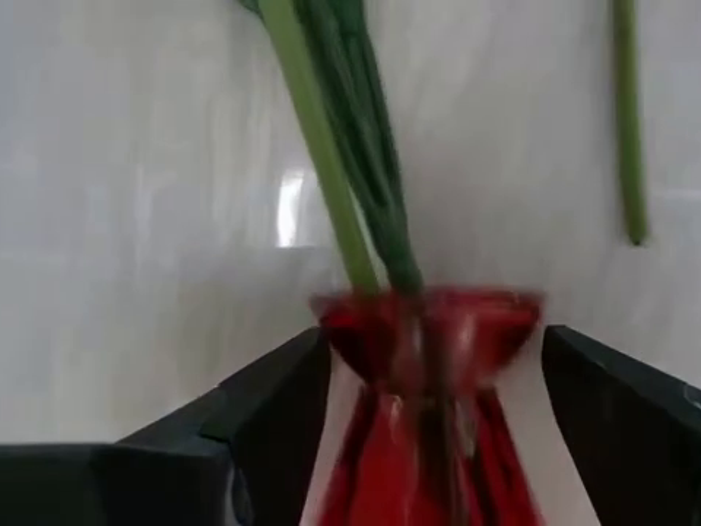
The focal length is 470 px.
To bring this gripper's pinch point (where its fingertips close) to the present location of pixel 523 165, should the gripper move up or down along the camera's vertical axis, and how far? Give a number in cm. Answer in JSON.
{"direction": "up", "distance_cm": 4.2}

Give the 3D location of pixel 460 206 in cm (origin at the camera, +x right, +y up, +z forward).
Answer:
(2.5, 1.3, 10.7)

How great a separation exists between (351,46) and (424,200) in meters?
0.037

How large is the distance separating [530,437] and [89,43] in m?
0.137

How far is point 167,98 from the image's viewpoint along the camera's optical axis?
0.356 feet

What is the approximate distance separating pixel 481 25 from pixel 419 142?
0.092 ft

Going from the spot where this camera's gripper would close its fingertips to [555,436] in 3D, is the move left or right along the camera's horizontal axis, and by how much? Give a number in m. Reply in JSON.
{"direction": "right", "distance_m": 0.032}

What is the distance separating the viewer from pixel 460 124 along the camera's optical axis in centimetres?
10.4

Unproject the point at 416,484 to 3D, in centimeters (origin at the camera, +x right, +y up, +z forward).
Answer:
(1.4, -4.8, 10.1)

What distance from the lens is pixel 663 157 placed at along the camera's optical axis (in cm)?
10.1

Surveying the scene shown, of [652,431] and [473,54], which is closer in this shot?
[652,431]

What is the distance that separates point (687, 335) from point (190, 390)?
121mm

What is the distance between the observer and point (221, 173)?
0.110m

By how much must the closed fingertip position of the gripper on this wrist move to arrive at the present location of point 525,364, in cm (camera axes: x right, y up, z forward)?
(2.3, -0.5, 0.4)

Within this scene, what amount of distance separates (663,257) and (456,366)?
5.6cm

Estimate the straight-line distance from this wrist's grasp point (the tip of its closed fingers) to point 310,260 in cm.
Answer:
3.6

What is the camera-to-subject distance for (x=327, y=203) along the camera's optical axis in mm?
105

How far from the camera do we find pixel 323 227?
4.33 inches

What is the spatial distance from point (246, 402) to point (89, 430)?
2.87 inches

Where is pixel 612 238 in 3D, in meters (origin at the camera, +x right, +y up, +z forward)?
(0.061, 0.006, 0.105)

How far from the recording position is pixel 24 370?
12.1cm

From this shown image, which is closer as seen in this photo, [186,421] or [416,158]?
[186,421]

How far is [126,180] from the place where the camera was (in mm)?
112

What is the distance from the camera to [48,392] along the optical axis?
12.1cm

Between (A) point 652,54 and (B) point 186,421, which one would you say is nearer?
(B) point 186,421
